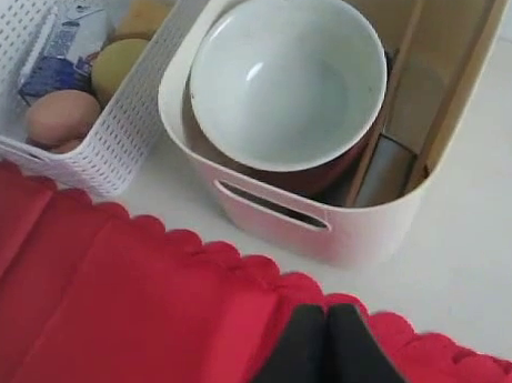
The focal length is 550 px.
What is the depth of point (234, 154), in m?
0.330
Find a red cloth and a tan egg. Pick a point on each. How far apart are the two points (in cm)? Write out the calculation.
Red cloth: pixel (120, 331), depth ≈ 41.4 cm
Tan egg: pixel (63, 114), depth ≈ 42.9 cm
Gap in the image plane ≈ 17.2 cm
Depth gap = 42.9 − 41.4 = 1.5 cm
Straight-line distance = √(gap in the image plane² + depth gap²) = √(17.2² + 1.5²) = 17.3 cm
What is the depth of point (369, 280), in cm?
42.5
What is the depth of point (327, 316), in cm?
10.8
